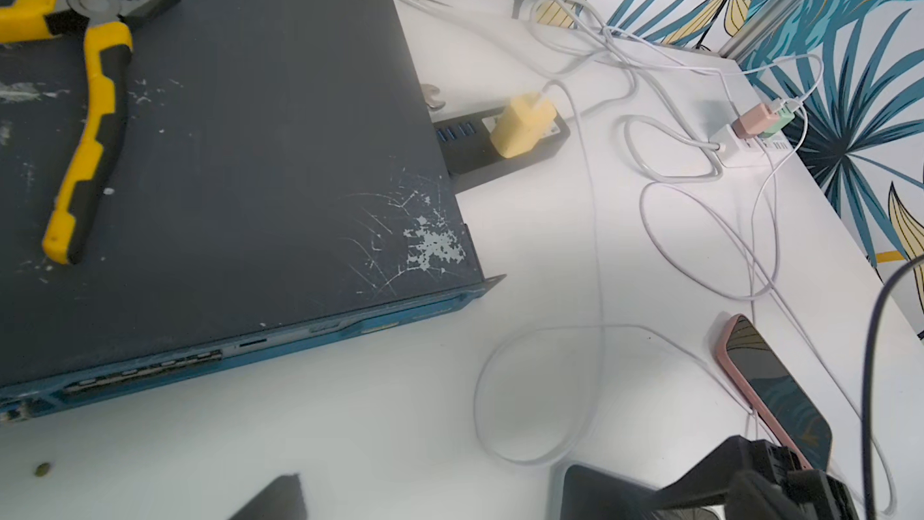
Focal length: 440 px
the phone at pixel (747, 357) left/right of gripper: right
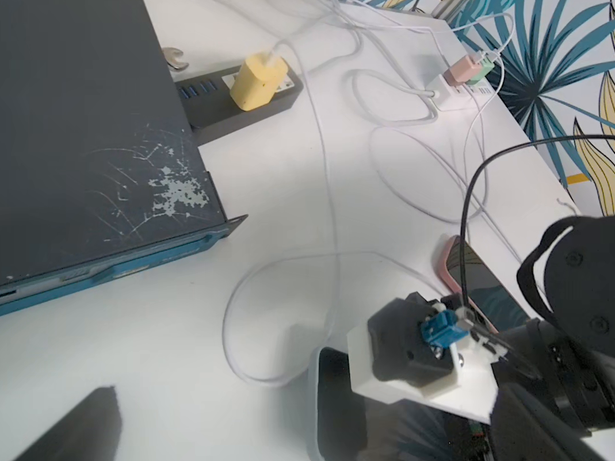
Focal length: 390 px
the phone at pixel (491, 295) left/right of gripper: right
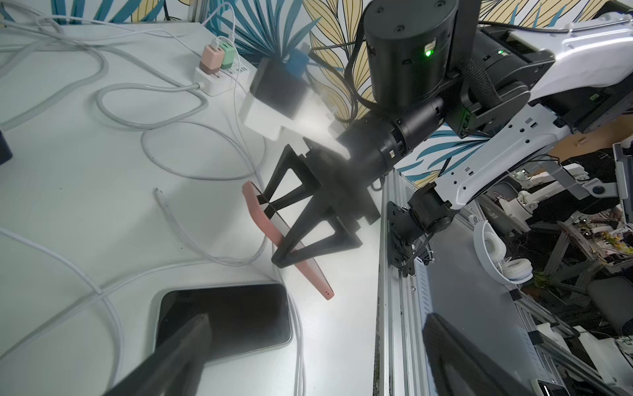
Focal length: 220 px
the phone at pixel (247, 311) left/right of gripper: left
